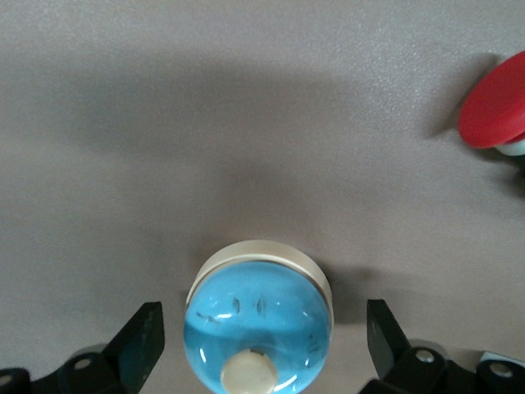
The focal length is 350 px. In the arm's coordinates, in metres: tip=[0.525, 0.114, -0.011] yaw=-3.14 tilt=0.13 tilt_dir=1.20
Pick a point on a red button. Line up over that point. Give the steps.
Red button: at (514, 99)
Where the gripper would land: (264, 306)
Offset right in the image ≈ 0.084 m
Offset up in the image ≈ 0.096 m
Image right, in the arm's axes = (cos(yaw), sin(yaw)) = (cos(-3.14), sin(-3.14)) = (-1.000, -0.002)
Image up, in the arm's axes = (-sin(yaw), cos(yaw)) = (0.002, -1.000)
Move = offset right × image right + offset up × image up = 0.084 × (-1.000, -0.002) + 0.096 × (0.002, -1.000) = (-0.084, -0.096) m
Goal = tip + move = (0.525, 0.114) + (-0.084, -0.096) = (0.441, 0.018) m
Length of the move = √((-0.084)² + (-0.096)²) = 0.128 m
Lined up before the move (within 0.02 m)? 0.128 ≥ 0.02, so no
